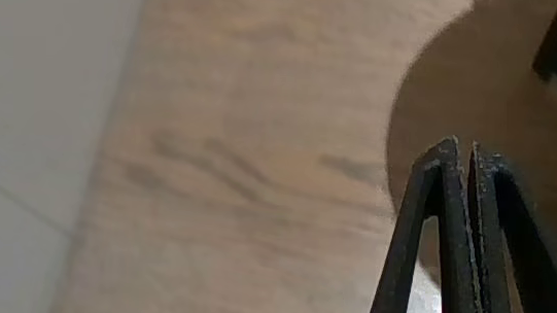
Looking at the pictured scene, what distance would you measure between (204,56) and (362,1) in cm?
21.3

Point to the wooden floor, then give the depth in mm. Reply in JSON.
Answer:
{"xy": [244, 146], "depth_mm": 811}

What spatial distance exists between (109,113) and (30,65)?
7.06 inches

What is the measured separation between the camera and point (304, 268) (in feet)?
2.466

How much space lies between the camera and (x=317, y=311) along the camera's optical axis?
2.426 ft

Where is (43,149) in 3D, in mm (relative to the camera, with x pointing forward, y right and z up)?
(711, -224, 6)

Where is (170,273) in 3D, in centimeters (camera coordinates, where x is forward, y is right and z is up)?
(76.8, -11.5, -12.9)

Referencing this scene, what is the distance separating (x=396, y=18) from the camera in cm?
85.9

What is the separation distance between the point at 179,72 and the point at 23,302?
1.034 feet

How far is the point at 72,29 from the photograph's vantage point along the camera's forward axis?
2.427 ft

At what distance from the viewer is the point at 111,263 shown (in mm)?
781

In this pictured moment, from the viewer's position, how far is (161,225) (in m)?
0.788

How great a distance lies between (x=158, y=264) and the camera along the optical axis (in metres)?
0.774

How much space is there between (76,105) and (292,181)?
0.794 feet

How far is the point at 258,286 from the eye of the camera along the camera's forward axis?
2.470ft
